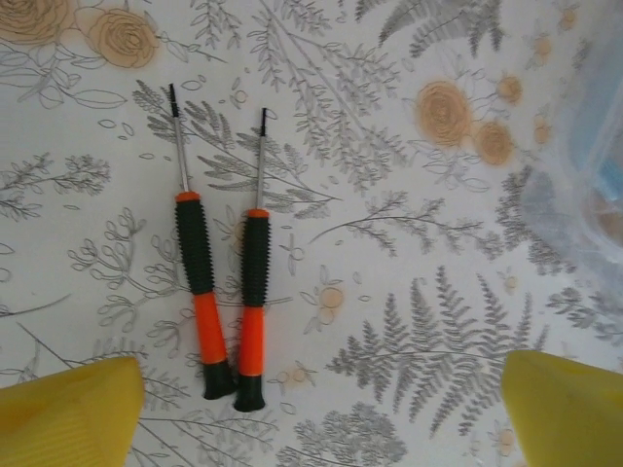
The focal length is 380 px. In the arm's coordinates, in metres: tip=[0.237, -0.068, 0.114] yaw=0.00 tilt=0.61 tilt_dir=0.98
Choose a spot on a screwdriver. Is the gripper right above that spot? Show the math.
Screwdriver: pixel (193, 238)
Going straight down, the gripper lands at: (251, 315)
Error right in the image ≈ -0.026 m
Error up in the image ≈ 0.036 m
Image right, in the arm's axes = (cos(yaw), sin(yaw)) = (cos(0.00), sin(0.00)) = (1.000, 0.000)
Image up, in the arm's axes = (-sin(yaw), cos(yaw)) = (0.000, 1.000)
Move = error right × image right + error up × image up = -0.026 × (1.000, 0.000) + 0.036 × (0.000, 1.000) = (-0.026, 0.036) m
Target = tip + move = (0.237, -0.068) + (-0.026, 0.036) = (0.211, -0.032) m
Length of the move = √((-0.026)² + 0.036²) = 0.044 m
Lined up (within 0.02 m)? 0.044 ≥ 0.02, so no
